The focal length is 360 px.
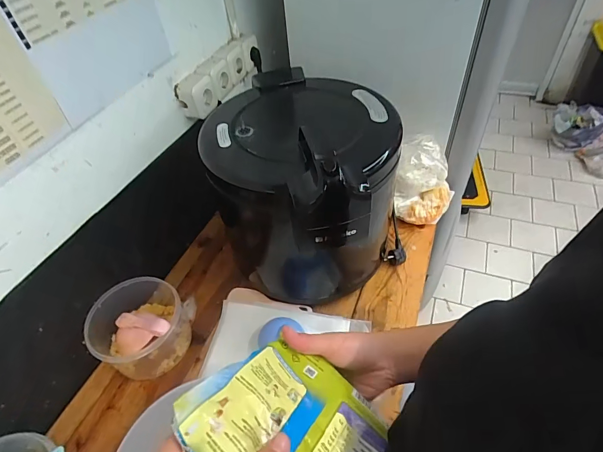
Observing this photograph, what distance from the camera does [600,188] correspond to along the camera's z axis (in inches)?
71.48

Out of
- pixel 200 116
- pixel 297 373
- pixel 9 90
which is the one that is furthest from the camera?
pixel 200 116

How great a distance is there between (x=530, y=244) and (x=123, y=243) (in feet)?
5.714

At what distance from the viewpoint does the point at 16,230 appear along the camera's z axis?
55.5 cm

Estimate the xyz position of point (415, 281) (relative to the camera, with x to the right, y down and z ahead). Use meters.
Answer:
(0.259, 0.126, 0.826)

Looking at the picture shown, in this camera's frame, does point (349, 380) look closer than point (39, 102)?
Yes

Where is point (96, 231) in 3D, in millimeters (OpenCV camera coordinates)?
(-434, 11, 772)

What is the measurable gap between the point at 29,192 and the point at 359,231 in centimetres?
51.4

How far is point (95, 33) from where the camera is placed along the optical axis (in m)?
0.622

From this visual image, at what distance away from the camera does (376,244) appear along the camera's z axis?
33.91 inches

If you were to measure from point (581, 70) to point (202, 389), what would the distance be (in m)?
2.848

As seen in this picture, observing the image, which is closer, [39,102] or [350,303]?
[39,102]

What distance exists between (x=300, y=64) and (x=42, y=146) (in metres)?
0.510

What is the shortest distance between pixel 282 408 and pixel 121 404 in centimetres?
58.2

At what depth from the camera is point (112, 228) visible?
2.598 feet

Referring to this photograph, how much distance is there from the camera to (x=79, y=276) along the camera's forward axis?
27.72 inches

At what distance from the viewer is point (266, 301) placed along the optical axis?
80.2cm

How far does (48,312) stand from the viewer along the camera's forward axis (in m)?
0.654

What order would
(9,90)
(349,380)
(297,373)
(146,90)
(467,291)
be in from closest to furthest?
(297,373) → (349,380) → (9,90) → (146,90) → (467,291)

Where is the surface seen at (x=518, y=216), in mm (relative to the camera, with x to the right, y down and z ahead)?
(1074, -48, 1804)

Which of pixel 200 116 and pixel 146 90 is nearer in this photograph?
pixel 146 90

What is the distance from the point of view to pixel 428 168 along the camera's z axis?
87.9 cm

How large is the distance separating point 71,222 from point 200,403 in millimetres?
542
